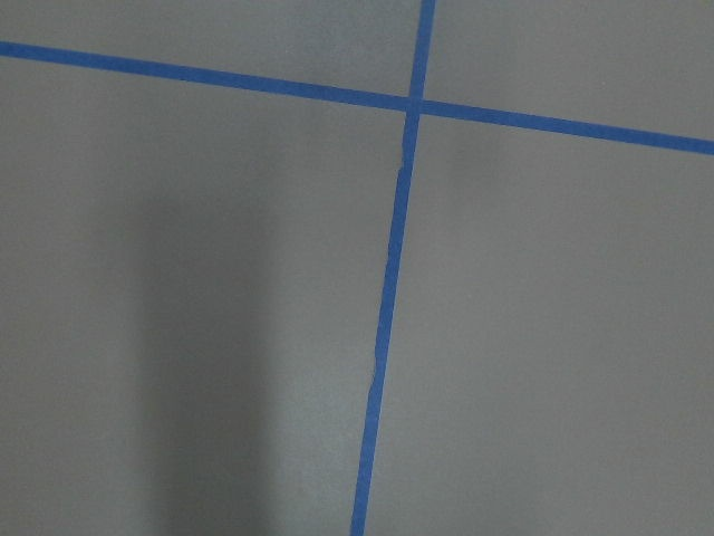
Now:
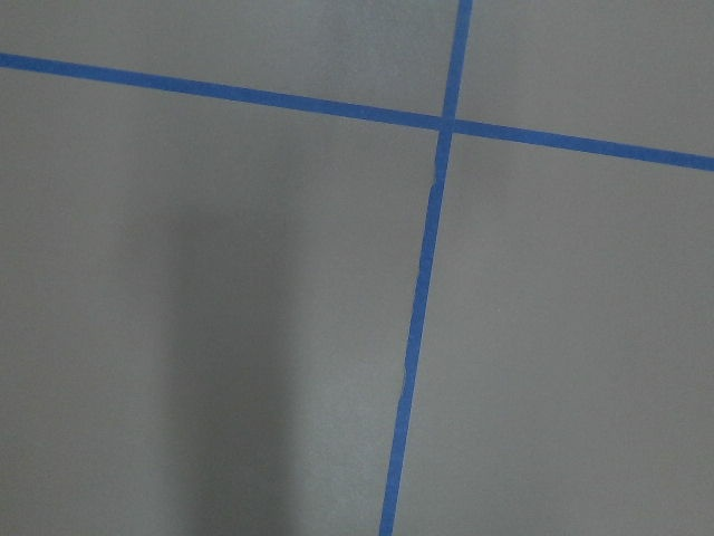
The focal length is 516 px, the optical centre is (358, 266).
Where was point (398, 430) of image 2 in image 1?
[370, 420]
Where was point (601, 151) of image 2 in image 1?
[574, 131]
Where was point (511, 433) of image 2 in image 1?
[484, 421]
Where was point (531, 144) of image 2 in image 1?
[502, 125]
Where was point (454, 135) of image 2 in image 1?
[422, 116]
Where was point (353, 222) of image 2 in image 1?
[319, 208]
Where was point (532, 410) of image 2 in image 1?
[506, 397]
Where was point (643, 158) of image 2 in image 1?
[616, 137]
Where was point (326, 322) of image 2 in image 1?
[293, 311]
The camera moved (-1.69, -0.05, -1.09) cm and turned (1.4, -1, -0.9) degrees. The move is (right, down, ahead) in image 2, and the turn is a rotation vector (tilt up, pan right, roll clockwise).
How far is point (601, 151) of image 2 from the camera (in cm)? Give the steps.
Same point in image 1: (574, 131)
Lens distortion: small
Without the rotation = (574, 131) rotated by (-1.4, 1, 0.9) degrees = (585, 147)
Shift in x = 585 - 601 = -16 px
Pixels from centre = 585 - 358 = 227 px
Depth = (focal length * move right - pixels from centre * move ahead) / shift = (516 * (-1.69) - 227 * (-1.09)) / (-16) = (-872.04 - (-247.43)) / (-16) = -624.61 / (-16) = 39.0 cm
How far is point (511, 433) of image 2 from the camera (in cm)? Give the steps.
Same point in image 1: (484, 421)
Lens distortion: small
Without the rotation = (484, 421) rotated by (-1.4, 1, 0.9) degrees = (492, 438)
Shift in x = 492 - 511 = -19 px
Pixels from centre = 492 - 358 = 134 px
Depth = (focal length * move right - pixels from centre * move ahead) / shift = (516 * (-1.69) - 134 * (-1.09)) / (-19) = (-872.04 - (-146.06)) / (-19) = -725.98 / (-19) = 38.2 cm
